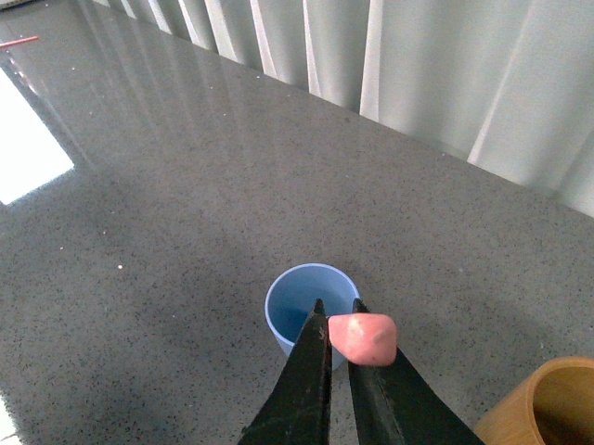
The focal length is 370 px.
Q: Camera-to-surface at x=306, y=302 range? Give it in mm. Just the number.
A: 357
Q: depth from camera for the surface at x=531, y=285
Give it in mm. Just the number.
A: 404
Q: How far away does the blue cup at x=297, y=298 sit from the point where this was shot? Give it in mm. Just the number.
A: 347
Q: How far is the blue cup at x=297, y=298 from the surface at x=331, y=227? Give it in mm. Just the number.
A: 161
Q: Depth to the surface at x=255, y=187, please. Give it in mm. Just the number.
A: 546
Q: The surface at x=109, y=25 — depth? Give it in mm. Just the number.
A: 1035
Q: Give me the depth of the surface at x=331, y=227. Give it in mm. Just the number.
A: 486
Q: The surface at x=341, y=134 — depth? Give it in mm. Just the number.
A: 614
